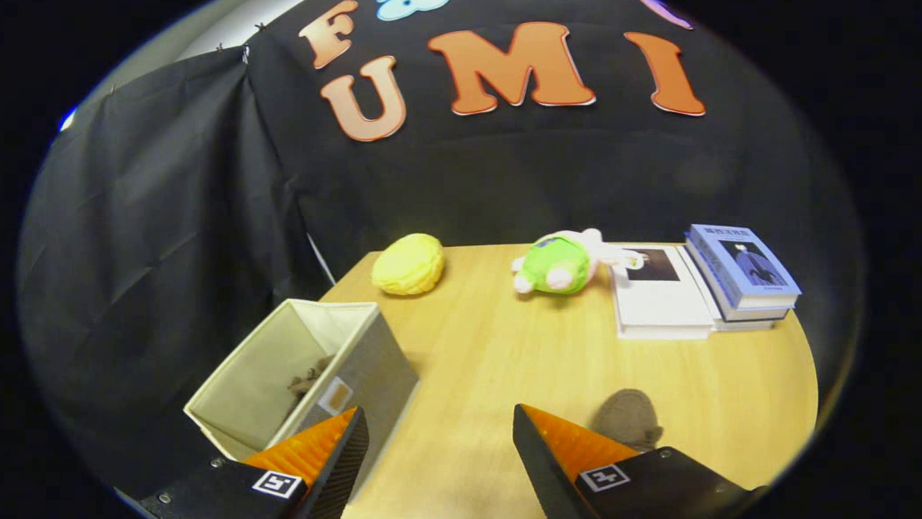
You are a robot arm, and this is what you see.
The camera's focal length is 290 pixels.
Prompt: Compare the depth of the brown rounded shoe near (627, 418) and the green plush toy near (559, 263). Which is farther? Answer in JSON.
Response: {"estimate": "green plush toy"}

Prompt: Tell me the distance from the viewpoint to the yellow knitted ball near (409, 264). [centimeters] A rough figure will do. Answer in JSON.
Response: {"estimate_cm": 58}

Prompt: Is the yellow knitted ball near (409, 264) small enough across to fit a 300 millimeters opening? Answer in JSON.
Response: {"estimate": true}

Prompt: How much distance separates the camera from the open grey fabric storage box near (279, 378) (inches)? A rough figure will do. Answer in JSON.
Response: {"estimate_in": 14}

